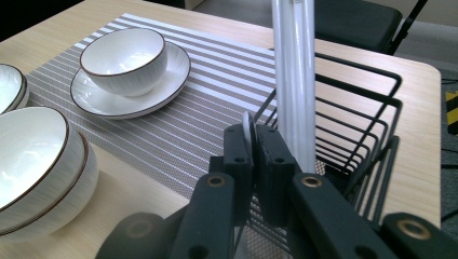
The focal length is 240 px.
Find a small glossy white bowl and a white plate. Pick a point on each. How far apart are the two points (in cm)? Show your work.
Small glossy white bowl: pixel (123, 58), depth: about 35.5 cm
White plate: pixel (107, 105), depth: about 35.1 cm
Offset in the image plane: about 7.5 cm
Depth offset = 35.5 - 35.1 = 0.4 cm
Total distance = sqrt(offset in the image plane^2 + depth offset^2) = sqrt(7.5^2 + 0.4^2) = 7.5 cm
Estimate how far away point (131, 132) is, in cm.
32.6
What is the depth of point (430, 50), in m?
1.41
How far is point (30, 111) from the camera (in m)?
0.23
